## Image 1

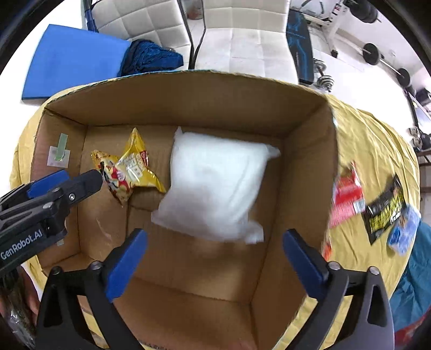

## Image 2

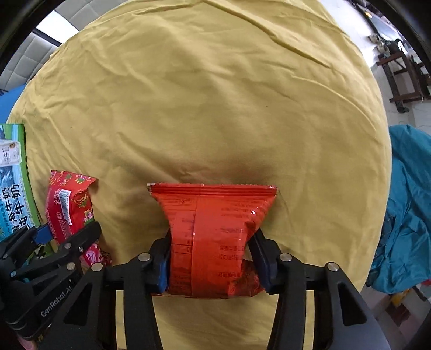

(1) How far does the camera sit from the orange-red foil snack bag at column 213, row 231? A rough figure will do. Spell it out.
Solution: Eight centimetres.
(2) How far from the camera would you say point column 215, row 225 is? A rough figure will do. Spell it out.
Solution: Eight centimetres.
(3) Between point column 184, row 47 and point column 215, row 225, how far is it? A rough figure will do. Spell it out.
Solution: Twelve centimetres.
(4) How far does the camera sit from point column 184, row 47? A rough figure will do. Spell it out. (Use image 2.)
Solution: Nine centimetres.
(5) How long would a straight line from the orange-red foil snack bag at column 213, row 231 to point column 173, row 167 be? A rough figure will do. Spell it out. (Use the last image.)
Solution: Five centimetres.
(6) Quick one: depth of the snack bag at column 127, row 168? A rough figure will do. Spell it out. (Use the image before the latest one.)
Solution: Sixteen centimetres.
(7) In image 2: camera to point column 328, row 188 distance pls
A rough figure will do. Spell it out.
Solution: Nine centimetres.
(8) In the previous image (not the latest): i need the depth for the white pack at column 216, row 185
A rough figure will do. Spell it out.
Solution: Fourteen centimetres.
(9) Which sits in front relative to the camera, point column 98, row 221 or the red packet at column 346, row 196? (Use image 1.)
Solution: The red packet at column 346, row 196.
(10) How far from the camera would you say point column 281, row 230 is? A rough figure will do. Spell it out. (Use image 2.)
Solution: Ten centimetres.
